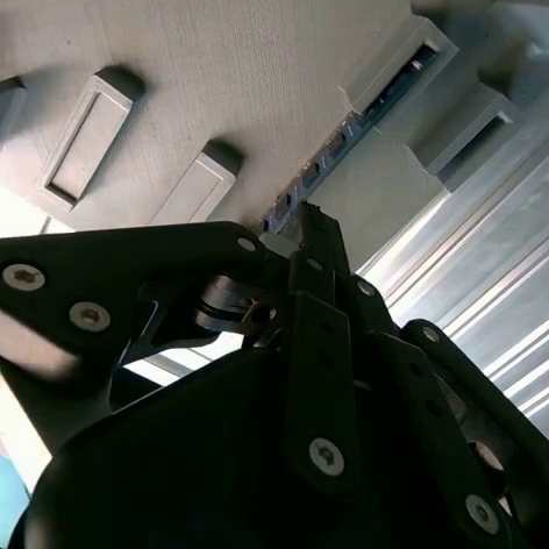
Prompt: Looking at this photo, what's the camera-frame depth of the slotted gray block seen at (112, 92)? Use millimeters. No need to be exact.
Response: 168 mm

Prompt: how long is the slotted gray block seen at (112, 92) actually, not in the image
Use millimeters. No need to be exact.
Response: 60 mm

